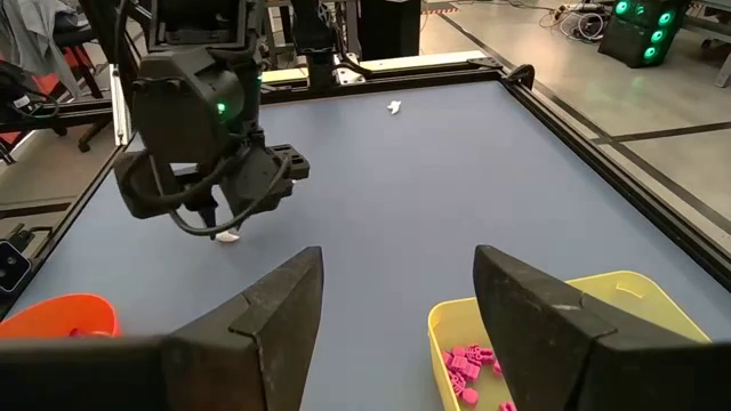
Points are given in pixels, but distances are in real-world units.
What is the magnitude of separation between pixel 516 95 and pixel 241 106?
22.78 inches

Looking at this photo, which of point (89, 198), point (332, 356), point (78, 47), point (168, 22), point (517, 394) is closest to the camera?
point (517, 394)

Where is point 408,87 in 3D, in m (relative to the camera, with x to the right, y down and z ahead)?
(0.090, -0.237, 0.759)

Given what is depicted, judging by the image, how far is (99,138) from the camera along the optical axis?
2.386m

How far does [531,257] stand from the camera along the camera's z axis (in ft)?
1.322

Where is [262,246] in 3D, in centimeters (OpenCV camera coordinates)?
(-12.1, 5.0, 44.0)

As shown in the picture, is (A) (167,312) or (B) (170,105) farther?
(A) (167,312)

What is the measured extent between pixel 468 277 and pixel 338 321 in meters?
0.142

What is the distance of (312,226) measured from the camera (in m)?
0.461

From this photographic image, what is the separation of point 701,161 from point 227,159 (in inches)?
93.74

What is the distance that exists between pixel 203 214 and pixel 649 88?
3120mm

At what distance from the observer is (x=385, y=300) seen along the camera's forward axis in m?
0.372

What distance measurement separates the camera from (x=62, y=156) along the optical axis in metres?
2.230

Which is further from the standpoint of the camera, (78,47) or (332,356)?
(78,47)

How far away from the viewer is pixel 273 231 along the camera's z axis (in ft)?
1.507

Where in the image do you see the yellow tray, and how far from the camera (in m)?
(631,298), 0.309 m

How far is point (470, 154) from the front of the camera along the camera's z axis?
1.842ft

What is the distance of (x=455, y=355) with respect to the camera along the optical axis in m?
0.310
